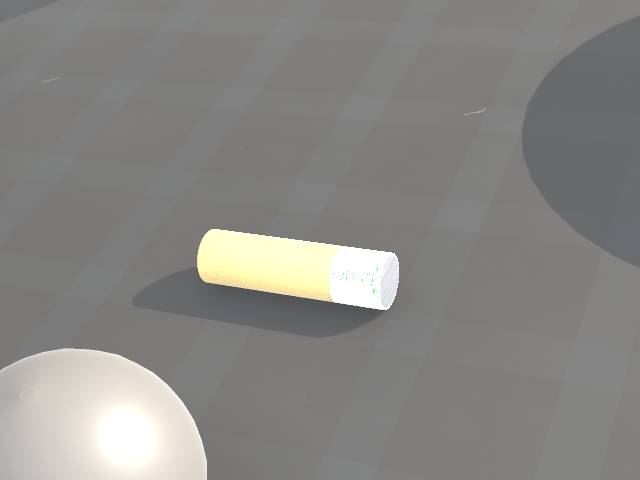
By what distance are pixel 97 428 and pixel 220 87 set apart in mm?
249

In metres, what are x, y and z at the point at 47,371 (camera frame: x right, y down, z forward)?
(-0.064, 0.031, 0.253)

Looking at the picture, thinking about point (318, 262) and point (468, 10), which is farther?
point (468, 10)

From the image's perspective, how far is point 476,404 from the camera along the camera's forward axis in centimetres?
30.8

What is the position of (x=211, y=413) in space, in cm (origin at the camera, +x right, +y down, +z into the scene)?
(-3.3, 5.2, 32.3)

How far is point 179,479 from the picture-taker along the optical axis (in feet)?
0.83

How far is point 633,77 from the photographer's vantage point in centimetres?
41.8

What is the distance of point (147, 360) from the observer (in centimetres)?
34.6

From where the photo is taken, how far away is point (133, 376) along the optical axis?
0.26 metres

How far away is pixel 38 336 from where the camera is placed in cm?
36.4

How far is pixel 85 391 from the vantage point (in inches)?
9.78

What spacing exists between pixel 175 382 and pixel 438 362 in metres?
0.08

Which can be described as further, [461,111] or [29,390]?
[461,111]

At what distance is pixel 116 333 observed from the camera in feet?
1.18

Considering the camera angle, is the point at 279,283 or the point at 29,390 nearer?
the point at 29,390

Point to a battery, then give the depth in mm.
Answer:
(299,268), 343 mm

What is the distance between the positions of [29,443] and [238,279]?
0.12m
